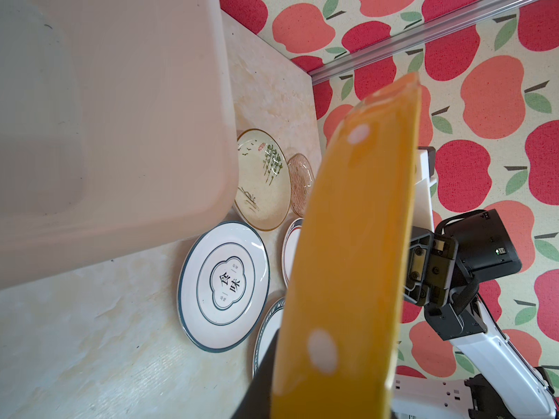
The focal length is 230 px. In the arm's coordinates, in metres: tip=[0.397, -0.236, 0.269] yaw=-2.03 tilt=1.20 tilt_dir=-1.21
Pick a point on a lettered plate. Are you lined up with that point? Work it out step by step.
Lettered plate: at (223, 287)
Spot straight below the gripper: (63, 307)
Error right in the image: about 0.184 m
Error up in the image: about 0.012 m
Image right, in the arm's axes = (cos(yaw), sin(yaw)) = (cos(-2.03), sin(-2.03)) = (-0.443, -0.896)
Image up, in the arm's axes = (-sin(yaw), cos(yaw)) = (0.896, -0.443)
Move = error right * image right + error up * image up = 0.184 * (-0.443, -0.896) + 0.012 * (0.896, -0.443) = (-0.071, -0.170) m
New position = tip + move = (0.397, -0.236) + (-0.071, -0.170) = (0.326, -0.406) m
Length of the move = sqrt((-0.071)^2 + (-0.170)^2) = 0.184 m
Lined up (within 0.02 m)? 0.184 >= 0.02, so no
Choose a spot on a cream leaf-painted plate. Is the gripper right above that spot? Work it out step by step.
Cream leaf-painted plate: at (265, 186)
Spot straight below the gripper: (63, 307)
Error right in the image: about 0.259 m
Error up in the image: about 0.194 m
Image right, in the arm's axes = (cos(yaw), sin(yaw)) = (cos(-2.03), sin(-2.03)) = (-0.443, -0.896)
Image up, in the arm's axes = (-sin(yaw), cos(yaw)) = (0.896, -0.443)
Move = error right * image right + error up * image up = 0.259 * (-0.443, -0.896) + 0.194 * (0.896, -0.443) = (0.059, -0.318) m
New position = tip + move = (0.397, -0.236) + (0.059, -0.318) = (0.456, -0.554) m
Length of the move = sqrt(0.059^2 + (-0.318)^2) = 0.323 m
Lined up (within 0.02 m)? 0.323 >= 0.02, so no
